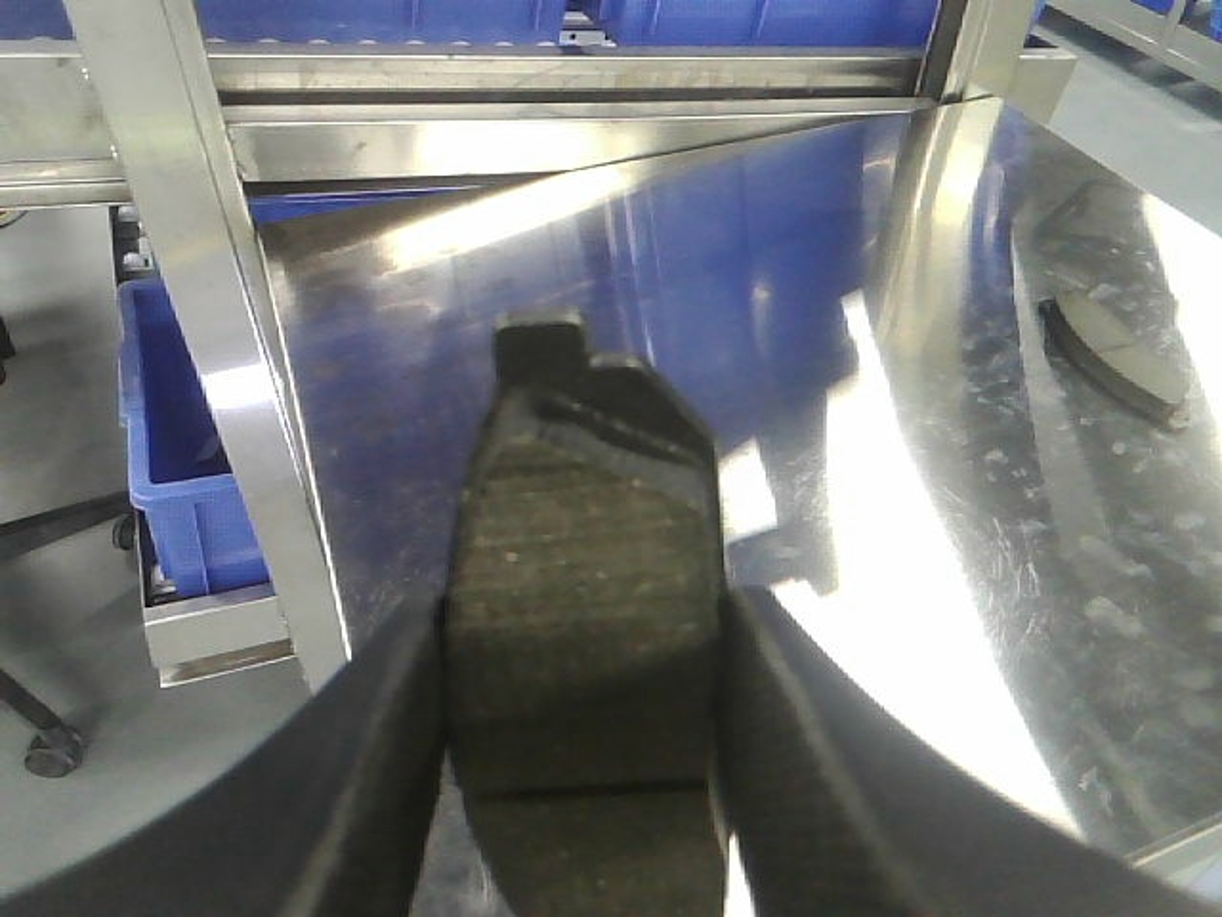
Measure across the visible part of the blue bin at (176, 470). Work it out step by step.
True size ≈ 30.5 cm
Opposite edges: (122, 321), (220, 590)
Apparent size = √((220 - 122)² + (590 - 321)²) = 286 px
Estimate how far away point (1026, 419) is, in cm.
50.5
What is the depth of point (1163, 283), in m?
0.60
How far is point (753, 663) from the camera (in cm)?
10.1
